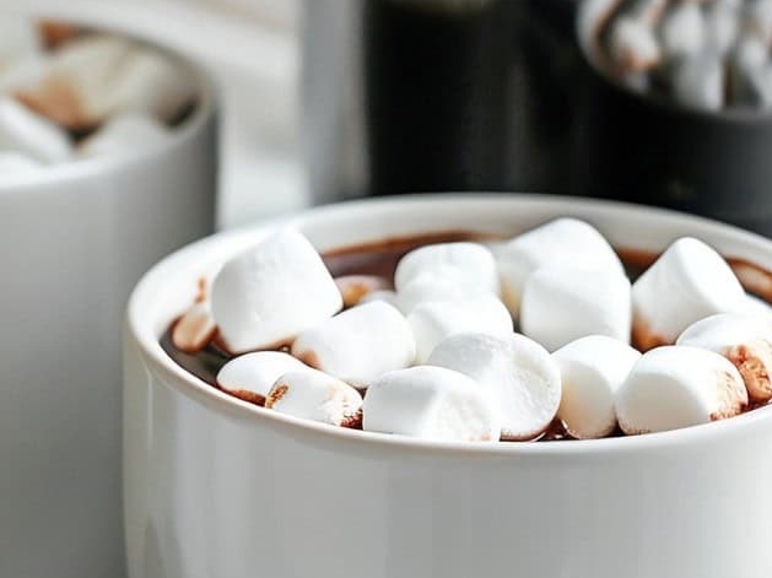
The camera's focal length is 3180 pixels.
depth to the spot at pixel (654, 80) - 42.7 cm
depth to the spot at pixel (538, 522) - 36.2 cm
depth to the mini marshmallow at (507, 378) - 37.5 cm
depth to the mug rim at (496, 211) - 42.5 cm
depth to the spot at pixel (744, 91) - 42.3 cm
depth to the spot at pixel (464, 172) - 45.6 cm
